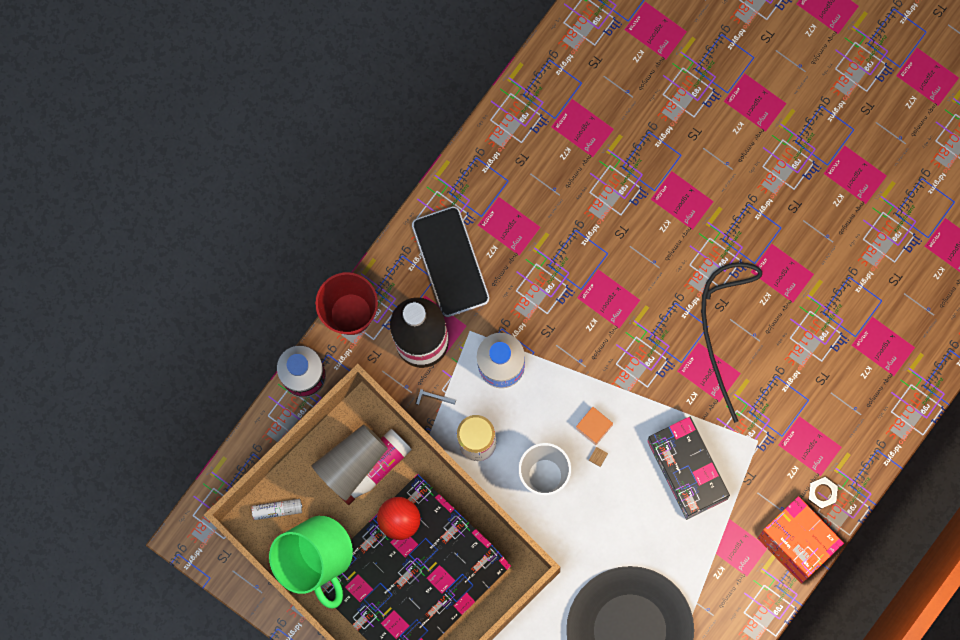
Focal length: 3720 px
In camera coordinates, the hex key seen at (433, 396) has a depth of 5.3 meters.
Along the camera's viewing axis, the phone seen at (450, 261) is 5.3 meters out.
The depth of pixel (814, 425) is 5.3 meters.
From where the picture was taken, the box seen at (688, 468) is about 5.2 meters away.
